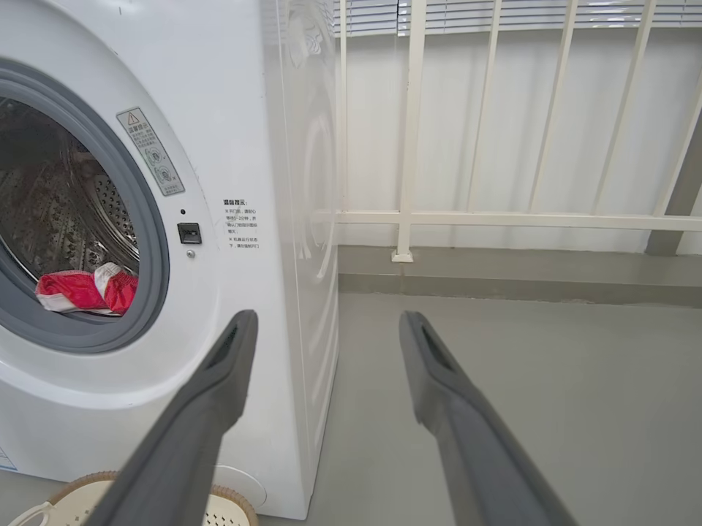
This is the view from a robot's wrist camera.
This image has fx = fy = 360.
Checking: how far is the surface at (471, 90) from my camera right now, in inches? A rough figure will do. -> 43 inches
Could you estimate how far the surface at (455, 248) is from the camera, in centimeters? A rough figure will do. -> 133 centimeters
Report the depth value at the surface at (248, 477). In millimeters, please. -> 459 millimeters
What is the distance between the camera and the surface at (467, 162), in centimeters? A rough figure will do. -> 118 centimeters
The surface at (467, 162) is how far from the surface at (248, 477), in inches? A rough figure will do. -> 42 inches
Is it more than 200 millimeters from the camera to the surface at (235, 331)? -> no
